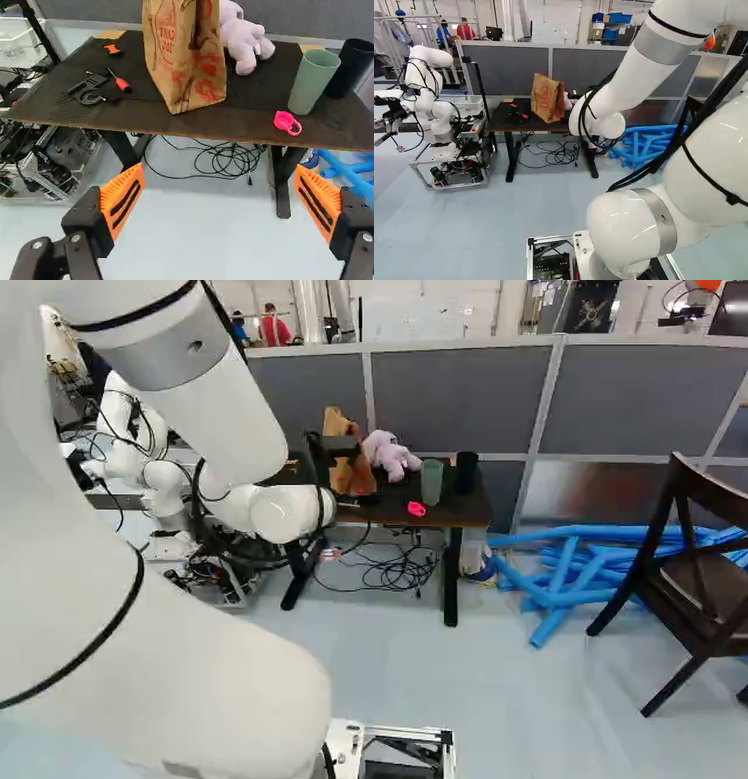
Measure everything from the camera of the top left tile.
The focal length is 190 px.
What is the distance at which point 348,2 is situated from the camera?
63.5 centimetres

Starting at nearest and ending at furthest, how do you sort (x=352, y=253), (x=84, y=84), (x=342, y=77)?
(x=352, y=253)
(x=342, y=77)
(x=84, y=84)

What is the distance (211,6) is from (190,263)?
0.97 meters

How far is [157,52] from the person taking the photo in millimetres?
603

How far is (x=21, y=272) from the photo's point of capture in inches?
4.10

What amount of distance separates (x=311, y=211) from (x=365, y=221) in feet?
0.13

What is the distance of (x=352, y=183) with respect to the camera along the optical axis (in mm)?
879

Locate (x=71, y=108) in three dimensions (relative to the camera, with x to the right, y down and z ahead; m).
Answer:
(-0.333, -0.094, 0.611)

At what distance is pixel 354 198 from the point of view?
0.11 metres

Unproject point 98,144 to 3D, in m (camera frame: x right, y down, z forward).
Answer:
(-0.545, 0.026, 1.291)

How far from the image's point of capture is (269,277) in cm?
79.4

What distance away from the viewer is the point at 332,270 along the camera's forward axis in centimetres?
76.3

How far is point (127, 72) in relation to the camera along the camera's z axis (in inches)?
28.01

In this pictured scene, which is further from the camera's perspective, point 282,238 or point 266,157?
point 266,157

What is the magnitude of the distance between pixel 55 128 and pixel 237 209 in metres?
0.94

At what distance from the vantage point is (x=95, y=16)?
100.3cm

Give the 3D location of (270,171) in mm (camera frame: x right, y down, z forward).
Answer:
(522, 198, 1107)

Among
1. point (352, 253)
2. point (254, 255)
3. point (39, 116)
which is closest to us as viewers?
point (352, 253)

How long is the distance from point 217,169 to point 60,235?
851 millimetres

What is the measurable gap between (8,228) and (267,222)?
4.288 feet

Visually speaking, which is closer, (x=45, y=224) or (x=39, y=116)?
(x=39, y=116)

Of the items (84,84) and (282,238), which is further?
(282,238)

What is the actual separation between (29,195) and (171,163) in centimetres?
73.2
